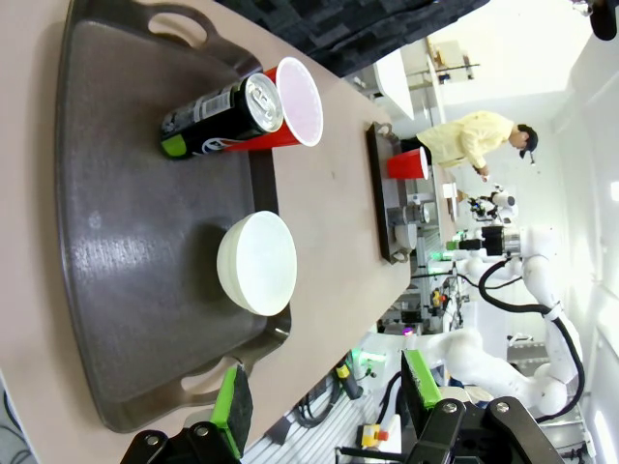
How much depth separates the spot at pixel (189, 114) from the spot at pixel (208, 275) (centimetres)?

8.5

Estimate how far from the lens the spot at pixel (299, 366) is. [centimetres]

51.6

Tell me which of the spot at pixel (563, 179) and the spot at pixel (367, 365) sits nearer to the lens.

spot at pixel (367, 365)

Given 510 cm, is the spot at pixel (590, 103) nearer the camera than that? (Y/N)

Y

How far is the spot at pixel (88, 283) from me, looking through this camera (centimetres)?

25.3

